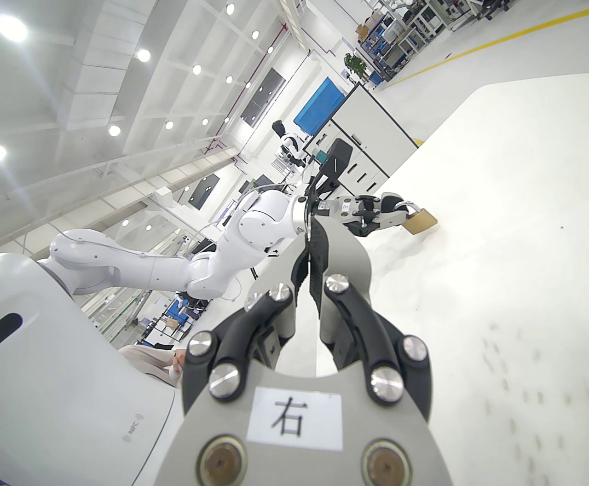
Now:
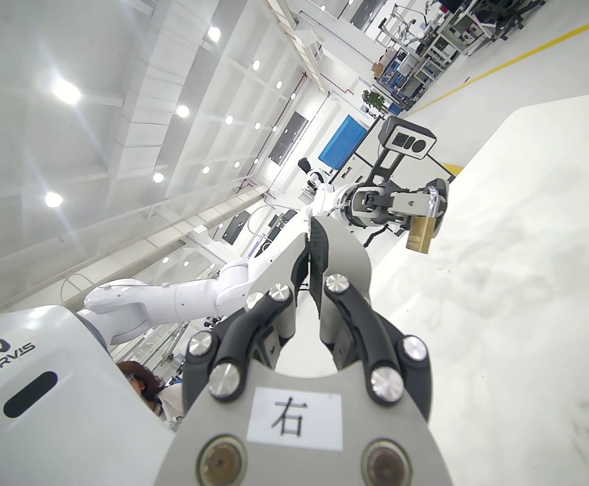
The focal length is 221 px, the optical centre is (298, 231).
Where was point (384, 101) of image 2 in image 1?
[366, 68]
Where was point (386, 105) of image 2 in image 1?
[368, 72]
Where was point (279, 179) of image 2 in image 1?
[251, 142]
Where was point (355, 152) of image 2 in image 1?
[331, 118]
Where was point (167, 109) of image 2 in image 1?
[125, 52]
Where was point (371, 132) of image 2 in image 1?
[349, 98]
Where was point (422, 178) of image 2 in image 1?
[393, 152]
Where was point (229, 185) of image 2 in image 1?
[196, 145]
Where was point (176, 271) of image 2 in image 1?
[137, 235]
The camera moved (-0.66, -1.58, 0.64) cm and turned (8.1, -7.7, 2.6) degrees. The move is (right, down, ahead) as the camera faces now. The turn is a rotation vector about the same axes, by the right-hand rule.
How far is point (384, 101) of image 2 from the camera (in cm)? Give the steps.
Match in image 1: (366, 68)
Lens distortion: small
Without the rotation = (366, 68) rotated by (-8.1, 7.7, -2.6) degrees = (386, 102)
Disparity in x = 386 − 384 = 2 px, too small to triangulate
Depth by eye ≈ 568.3 cm
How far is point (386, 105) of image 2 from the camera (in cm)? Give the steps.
Match in image 1: (368, 72)
Lens distortion: small
Without the rotation = (368, 72) rotated by (-8.1, 7.7, -2.6) degrees = (388, 106)
Disparity in x = 388 − 386 = 2 px, too small to triangulate
Depth by eye ≈ 566.8 cm
